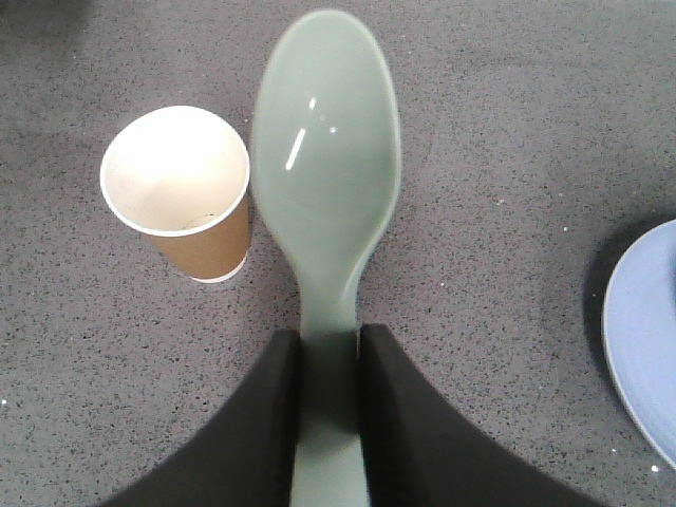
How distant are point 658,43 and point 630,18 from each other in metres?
0.042

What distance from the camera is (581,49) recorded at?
54.0cm

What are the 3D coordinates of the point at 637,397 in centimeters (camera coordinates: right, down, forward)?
(22.1, 12.0, 37.4)

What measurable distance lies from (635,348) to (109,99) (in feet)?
1.628

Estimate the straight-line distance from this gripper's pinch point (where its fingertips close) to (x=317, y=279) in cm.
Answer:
1.9

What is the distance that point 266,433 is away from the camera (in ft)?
0.245

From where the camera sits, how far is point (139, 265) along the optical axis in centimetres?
42.6

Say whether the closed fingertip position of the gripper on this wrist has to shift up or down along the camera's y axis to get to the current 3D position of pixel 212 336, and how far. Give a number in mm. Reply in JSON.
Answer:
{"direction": "down", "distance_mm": 52}

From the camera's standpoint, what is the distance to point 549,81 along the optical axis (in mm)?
520

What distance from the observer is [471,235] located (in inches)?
17.53

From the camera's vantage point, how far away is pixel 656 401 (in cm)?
37.9

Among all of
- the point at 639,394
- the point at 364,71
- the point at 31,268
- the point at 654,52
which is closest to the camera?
the point at 364,71

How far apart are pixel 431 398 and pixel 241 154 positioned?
25.9 cm

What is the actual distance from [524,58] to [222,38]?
0.308m

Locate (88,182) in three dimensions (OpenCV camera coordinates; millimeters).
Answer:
(-210, -42, 456)

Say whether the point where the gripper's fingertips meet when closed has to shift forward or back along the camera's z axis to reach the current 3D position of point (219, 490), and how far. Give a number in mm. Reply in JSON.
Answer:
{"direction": "back", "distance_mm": 60}

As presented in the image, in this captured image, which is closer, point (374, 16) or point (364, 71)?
point (364, 71)

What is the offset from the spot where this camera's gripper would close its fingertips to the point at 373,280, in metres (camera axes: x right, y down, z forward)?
(0.037, 0.011, 0.305)

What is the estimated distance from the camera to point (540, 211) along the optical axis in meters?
0.457

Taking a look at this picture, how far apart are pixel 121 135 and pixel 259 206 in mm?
228

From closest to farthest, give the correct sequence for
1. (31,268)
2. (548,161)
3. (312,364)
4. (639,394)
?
(312,364) → (639,394) → (31,268) → (548,161)

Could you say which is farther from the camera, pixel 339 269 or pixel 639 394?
pixel 639 394

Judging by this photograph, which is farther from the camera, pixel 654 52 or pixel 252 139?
pixel 654 52

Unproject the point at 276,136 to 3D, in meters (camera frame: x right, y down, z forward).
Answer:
(-0.013, -0.023, 0.129)

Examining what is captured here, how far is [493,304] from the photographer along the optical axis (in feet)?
1.375

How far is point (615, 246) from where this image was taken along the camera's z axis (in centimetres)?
44.4

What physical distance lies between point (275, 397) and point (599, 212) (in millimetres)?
448
